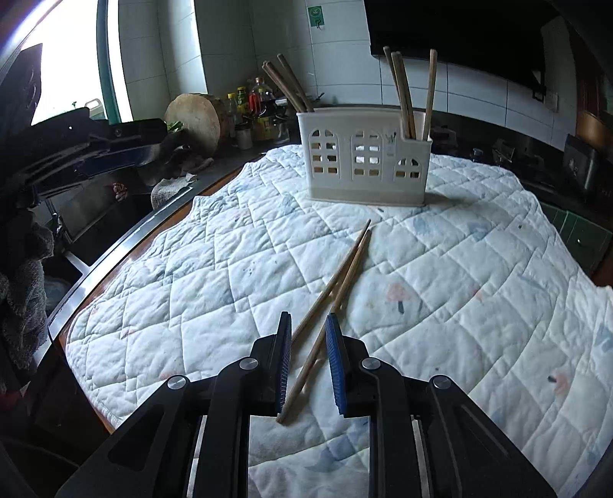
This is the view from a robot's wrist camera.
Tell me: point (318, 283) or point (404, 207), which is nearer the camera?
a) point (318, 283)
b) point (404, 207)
a
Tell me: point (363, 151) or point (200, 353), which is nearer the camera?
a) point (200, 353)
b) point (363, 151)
a
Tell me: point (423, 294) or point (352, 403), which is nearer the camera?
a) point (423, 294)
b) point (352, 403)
b
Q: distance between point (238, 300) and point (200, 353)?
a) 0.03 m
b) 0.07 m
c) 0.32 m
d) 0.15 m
b
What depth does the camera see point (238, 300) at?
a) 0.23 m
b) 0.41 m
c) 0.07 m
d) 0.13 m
a
